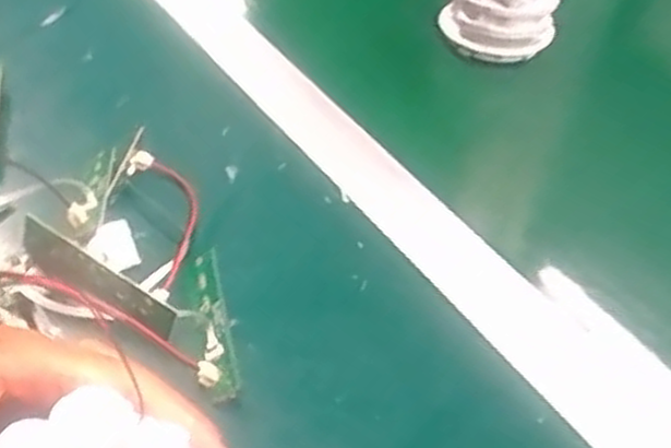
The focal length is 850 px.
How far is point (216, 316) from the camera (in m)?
0.367
